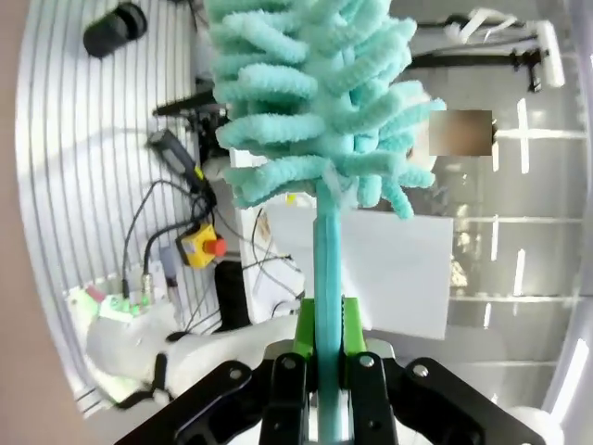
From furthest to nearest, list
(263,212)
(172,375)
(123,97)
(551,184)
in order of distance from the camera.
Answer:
(551,184)
(263,212)
(123,97)
(172,375)

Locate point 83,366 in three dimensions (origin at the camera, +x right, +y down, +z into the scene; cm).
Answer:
(-38.2, 24.8, 48.0)

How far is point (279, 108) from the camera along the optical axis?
11.3 centimetres

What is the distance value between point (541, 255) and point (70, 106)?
109.66 inches

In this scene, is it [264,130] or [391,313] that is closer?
[264,130]

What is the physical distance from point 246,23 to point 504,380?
3150 mm

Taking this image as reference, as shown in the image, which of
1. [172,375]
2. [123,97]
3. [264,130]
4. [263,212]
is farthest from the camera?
[263,212]

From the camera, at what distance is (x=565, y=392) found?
1.88 m

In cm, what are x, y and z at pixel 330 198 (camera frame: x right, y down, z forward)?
(1.1, -1.0, 11.3)

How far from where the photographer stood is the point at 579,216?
1.89 m

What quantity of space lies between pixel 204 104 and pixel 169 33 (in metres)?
0.34

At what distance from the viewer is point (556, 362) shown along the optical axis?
203.9cm

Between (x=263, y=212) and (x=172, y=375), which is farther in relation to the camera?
(x=263, y=212)

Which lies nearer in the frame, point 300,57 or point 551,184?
point 300,57

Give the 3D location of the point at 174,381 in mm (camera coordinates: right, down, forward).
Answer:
(-171, 214, 414)

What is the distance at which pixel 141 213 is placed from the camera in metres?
0.62

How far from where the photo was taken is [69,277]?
47.5 cm

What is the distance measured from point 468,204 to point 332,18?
254.3 cm

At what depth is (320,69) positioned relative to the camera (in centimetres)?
10.4

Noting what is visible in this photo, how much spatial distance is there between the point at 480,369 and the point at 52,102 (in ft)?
10.26

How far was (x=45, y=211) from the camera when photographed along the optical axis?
43.6 centimetres

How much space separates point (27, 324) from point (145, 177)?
0.41 meters

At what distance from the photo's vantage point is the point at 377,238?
24.78 inches
